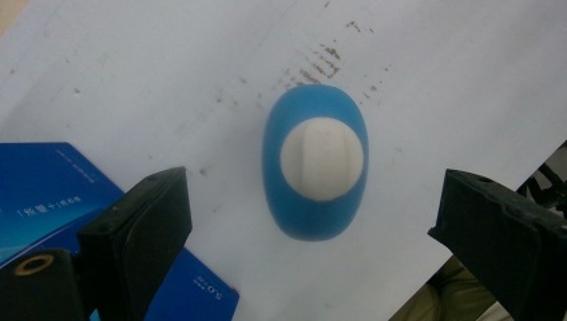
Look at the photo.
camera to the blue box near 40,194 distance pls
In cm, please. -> Roughly 22.0 cm
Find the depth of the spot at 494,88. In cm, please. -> Roughly 29.5 cm
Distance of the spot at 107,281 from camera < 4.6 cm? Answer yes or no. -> No
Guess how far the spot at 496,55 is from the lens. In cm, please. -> Roughly 29.2 cm
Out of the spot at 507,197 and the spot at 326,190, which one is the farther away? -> The spot at 326,190
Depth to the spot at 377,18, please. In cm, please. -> Roughly 29.0 cm
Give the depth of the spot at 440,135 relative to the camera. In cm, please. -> Roughly 29.9 cm
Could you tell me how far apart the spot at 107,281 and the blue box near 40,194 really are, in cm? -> Roughly 21.6 cm
